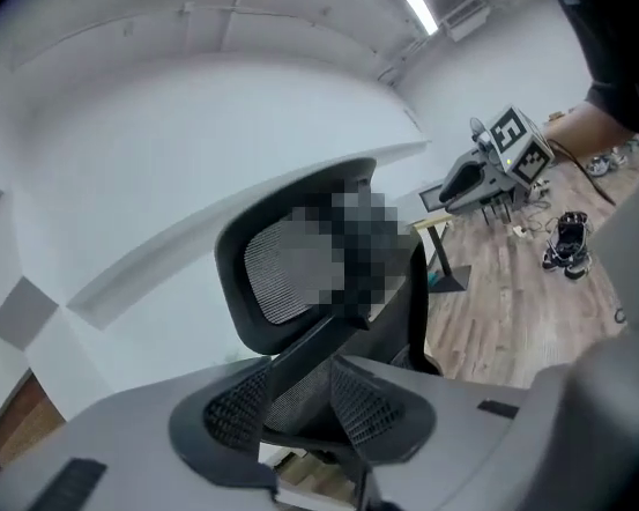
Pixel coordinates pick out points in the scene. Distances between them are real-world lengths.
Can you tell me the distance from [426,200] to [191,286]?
1.658 m

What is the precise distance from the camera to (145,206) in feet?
1.803

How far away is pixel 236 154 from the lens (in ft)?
2.769

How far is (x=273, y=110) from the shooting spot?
106.1 centimetres

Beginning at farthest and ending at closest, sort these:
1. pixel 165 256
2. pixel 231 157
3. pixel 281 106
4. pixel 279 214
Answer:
1. pixel 281 106
2. pixel 231 157
3. pixel 165 256
4. pixel 279 214

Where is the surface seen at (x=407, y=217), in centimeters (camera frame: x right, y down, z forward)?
(76.7, -33.2, 145.1)

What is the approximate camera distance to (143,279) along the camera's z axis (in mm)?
604

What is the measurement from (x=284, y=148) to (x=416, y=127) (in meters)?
3.587

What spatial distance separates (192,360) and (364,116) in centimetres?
274.0

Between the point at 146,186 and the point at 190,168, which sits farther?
the point at 190,168

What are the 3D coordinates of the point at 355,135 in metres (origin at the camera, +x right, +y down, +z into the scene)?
(0.368, -1.169, 1.536)

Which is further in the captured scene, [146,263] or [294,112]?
[294,112]

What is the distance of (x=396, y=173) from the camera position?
6.898 ft

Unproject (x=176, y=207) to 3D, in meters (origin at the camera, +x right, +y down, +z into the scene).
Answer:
(-0.644, -0.233, 0.632)

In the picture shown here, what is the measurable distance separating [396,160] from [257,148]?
2.063 metres

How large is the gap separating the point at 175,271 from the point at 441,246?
2.093m

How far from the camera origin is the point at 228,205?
2.818 feet

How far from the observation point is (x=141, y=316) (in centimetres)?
56.1

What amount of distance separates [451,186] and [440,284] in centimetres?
171.2

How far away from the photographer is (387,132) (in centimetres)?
201.1

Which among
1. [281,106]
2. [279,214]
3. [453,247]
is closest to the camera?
[279,214]

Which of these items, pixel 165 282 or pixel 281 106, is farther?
pixel 281 106

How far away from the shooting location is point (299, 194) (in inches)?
6.84
